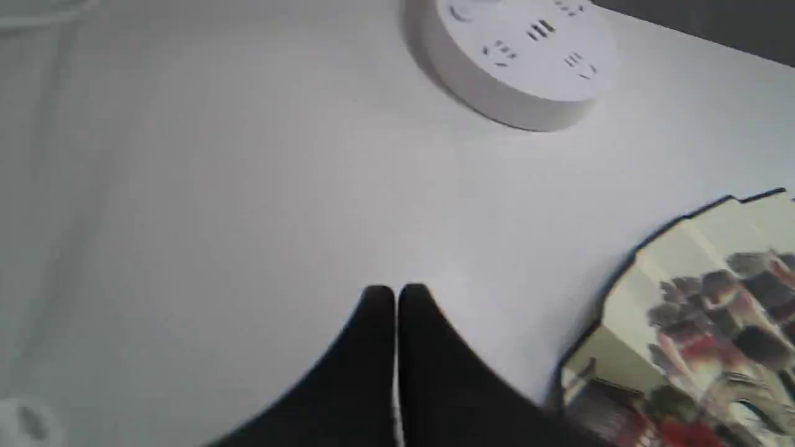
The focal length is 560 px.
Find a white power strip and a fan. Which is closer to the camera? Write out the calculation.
White power strip: pixel (523, 53), depth ≈ 39.8 cm
Fan: pixel (677, 373), depth ≈ 31.2 cm
Compare the depths: 31.2 < 39.8
Answer: fan
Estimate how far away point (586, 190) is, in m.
0.389
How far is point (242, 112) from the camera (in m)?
0.340
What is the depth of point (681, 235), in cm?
38.3
